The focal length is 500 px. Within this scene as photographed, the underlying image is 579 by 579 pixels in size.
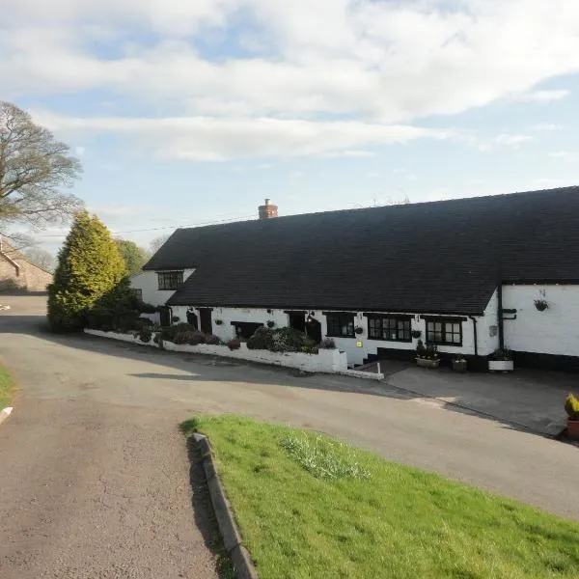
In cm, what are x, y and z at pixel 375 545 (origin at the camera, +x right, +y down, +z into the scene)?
(103, 305, 596)

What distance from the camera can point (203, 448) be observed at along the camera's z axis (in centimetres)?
955

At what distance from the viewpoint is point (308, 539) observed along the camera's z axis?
19.5 ft

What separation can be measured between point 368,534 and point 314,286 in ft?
61.3

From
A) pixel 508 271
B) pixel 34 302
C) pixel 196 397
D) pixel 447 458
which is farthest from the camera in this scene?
pixel 34 302

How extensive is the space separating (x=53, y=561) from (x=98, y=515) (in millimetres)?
1083

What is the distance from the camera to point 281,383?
61.1 feet

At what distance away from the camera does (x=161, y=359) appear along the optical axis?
23.8 meters

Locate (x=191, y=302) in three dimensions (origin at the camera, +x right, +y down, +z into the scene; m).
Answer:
(-5.62, 0.75, 28.72)

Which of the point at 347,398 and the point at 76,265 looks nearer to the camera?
the point at 347,398

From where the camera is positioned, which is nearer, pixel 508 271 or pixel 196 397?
pixel 196 397

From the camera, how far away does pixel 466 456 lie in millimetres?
10906

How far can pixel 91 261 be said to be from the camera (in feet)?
103

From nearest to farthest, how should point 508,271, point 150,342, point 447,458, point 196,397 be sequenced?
point 447,458 < point 196,397 < point 508,271 < point 150,342

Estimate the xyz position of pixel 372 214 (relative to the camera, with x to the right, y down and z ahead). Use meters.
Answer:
(4.65, -4.16, 27.88)

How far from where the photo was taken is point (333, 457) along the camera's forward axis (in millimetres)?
8969

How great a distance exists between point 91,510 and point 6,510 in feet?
4.43

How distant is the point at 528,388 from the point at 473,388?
185cm

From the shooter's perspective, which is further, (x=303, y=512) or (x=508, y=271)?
(x=508, y=271)

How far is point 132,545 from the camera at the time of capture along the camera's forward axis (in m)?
6.20

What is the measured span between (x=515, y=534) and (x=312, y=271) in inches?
768

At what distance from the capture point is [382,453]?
1096 centimetres

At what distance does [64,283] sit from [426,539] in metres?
29.9
